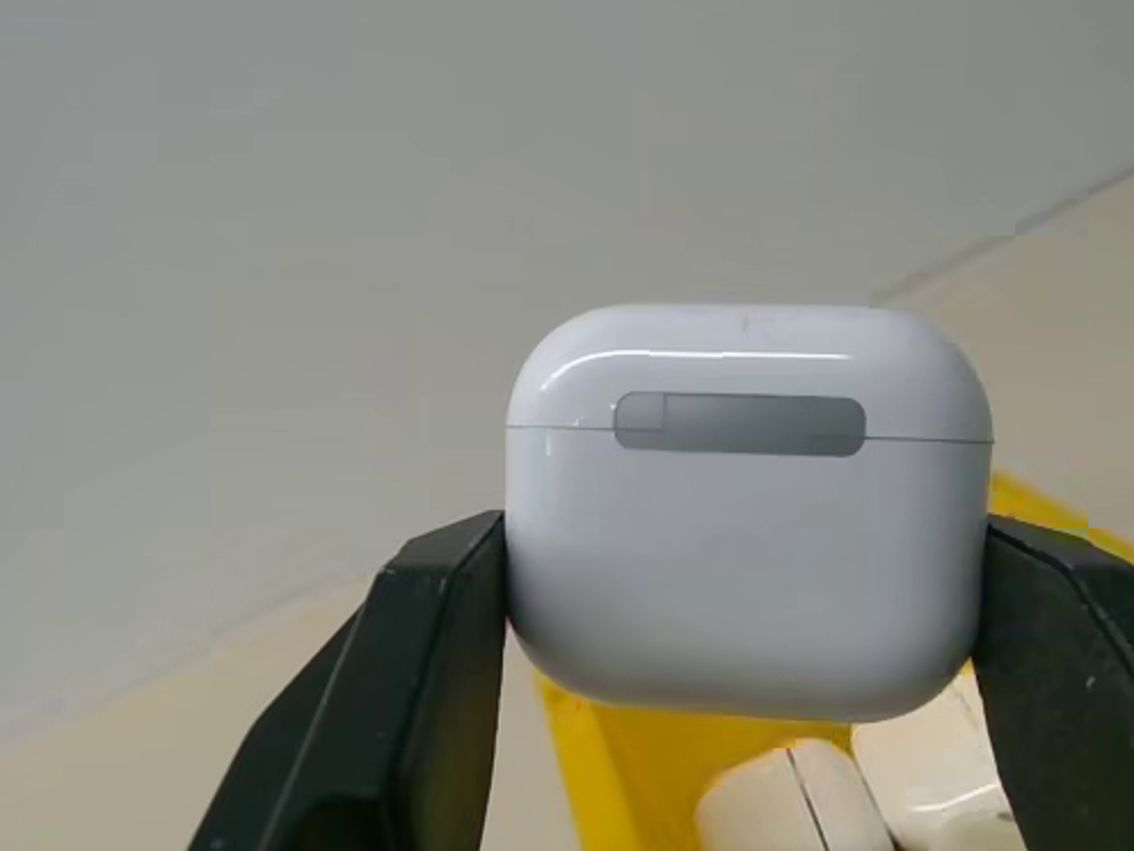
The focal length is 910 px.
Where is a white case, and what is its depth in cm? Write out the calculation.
Position in the image: (746, 504)
Edge pixels: (507, 498), (987, 521)
Size in pixels = √((987 − 507)² + (521 − 498)²) = 481 px
Real size ≈ 4.8 cm
Depth = focal length × real size ÷ size in pixels = 910 × 4.8 ÷ 481 = 9.1 cm
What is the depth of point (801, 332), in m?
0.09
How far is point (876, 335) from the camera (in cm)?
8.6
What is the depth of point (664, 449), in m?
0.09
